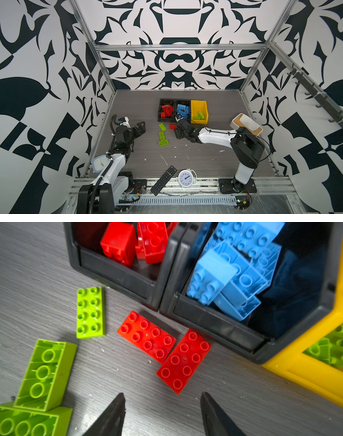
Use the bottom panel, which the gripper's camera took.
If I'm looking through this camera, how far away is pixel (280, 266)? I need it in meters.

0.15 meters

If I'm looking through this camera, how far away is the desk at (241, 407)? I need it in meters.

0.14 meters

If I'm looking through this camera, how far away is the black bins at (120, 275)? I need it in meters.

0.13 meters

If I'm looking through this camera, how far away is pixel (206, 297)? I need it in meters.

0.12 meters

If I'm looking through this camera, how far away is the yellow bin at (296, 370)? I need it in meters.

0.11 meters

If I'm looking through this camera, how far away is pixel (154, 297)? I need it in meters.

0.13 meters

